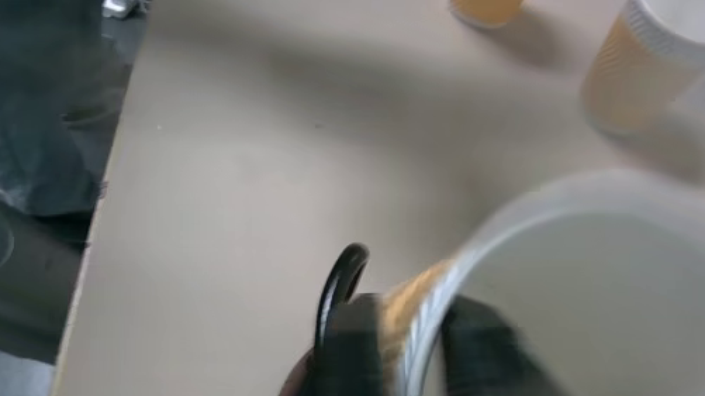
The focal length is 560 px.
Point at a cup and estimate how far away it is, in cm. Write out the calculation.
Location: (628, 79)
Edges: (621, 12), (687, 85)
Span in the image = sqrt((687 - 621)^2 + (85 - 12)^2) = 98 px
Physical span: about 6.1 cm
Distance from the camera = focal length * physical span / span in the image = 560 * 6.1 / 98 = 34.9 cm
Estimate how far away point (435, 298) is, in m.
0.083
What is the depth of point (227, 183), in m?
0.308
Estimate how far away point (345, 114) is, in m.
0.347
